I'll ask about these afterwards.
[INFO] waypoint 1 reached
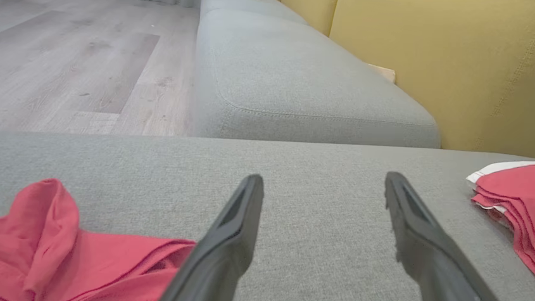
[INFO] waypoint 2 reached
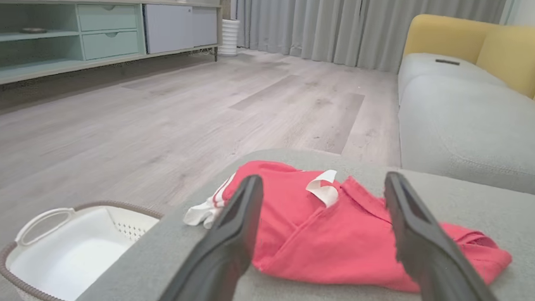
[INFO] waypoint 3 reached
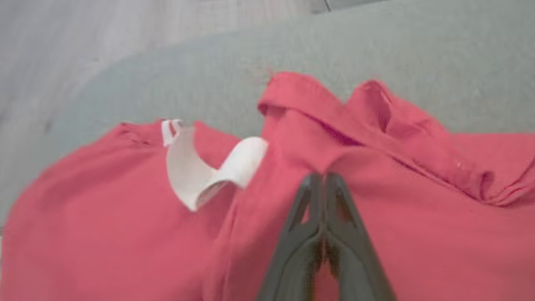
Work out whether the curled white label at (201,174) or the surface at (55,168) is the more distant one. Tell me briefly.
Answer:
It's the surface at (55,168).
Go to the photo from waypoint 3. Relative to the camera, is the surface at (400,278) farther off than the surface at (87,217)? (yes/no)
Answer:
No
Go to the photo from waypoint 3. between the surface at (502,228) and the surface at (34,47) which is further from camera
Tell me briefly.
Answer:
My answer is the surface at (34,47).
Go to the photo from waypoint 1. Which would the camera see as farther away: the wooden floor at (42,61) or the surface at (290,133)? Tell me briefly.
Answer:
The wooden floor at (42,61) lies farther out.
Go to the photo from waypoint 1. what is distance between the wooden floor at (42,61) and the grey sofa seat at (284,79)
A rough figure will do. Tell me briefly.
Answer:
Approximately 132 cm.
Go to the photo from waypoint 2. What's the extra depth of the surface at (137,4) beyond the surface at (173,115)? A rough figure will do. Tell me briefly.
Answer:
The surface at (137,4) sits 41 cm further back.
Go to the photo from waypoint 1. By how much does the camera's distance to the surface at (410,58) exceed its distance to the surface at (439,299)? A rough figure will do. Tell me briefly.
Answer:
Depth difference is 86 cm.
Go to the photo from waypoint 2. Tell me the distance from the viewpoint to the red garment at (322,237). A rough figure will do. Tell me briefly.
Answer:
Roughly 28 cm from the viewpoint.
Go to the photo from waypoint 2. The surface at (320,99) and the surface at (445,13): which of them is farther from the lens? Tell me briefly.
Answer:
The more distant is the surface at (445,13).
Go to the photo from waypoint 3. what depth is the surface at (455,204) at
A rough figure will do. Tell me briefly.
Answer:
Around 11 cm.
